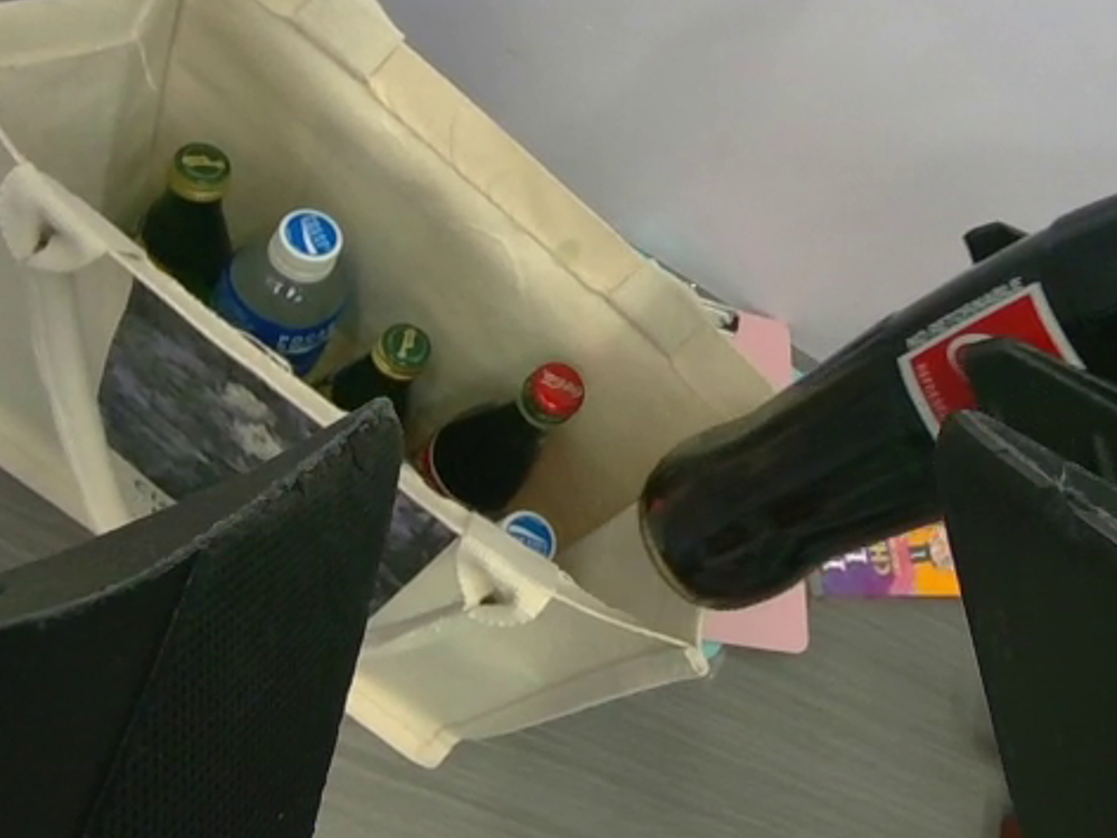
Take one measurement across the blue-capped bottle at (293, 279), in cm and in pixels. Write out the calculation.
Actual span ≈ 5.5 cm
Opposite edges: (249, 246), (339, 314)
Span in the image = √((339 - 249)² + (314 - 246)²) = 113 px
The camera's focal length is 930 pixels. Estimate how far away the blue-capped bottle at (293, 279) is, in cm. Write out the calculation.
Distance = focal length · actual span / span in the image = 930 · 5.5 / 113 = 45.3 cm
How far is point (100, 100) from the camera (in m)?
0.381
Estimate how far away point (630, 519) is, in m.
0.430
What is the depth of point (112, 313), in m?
0.375
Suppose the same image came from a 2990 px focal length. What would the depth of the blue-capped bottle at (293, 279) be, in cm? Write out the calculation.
Distance = focal length · actual span / span in the image = 2990 · 5.5 / 113 = 145.5 cm
